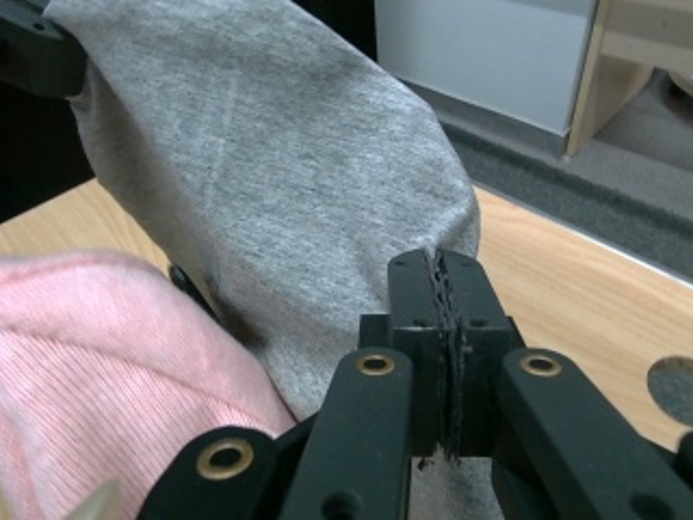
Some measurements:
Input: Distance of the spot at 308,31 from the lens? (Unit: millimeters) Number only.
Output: 103
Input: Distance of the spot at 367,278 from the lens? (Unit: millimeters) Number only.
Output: 112
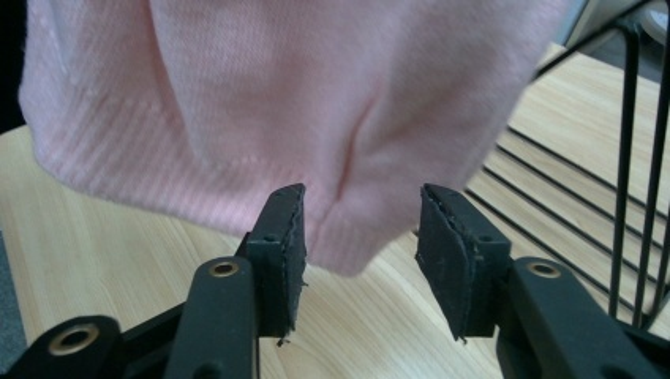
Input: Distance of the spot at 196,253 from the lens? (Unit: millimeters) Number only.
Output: 263
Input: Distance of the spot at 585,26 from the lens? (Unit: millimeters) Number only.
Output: 1178
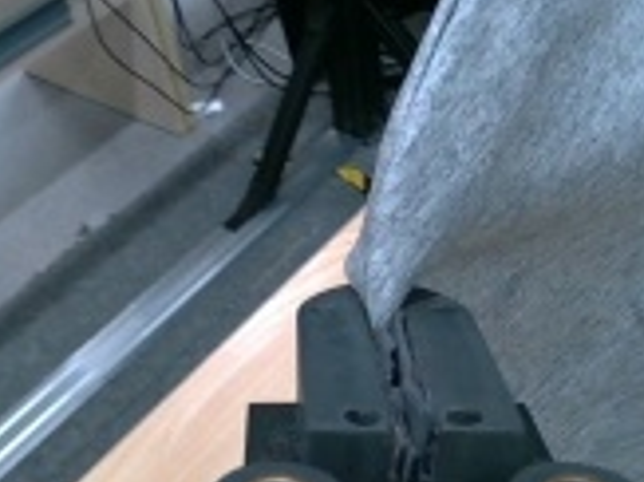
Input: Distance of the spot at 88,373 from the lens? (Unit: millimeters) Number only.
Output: 1372
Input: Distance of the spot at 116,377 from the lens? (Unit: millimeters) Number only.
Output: 1364
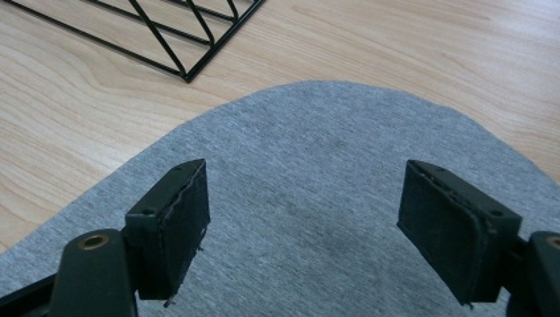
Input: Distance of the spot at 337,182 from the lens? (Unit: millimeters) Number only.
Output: 147
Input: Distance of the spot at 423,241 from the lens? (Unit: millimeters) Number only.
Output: 85
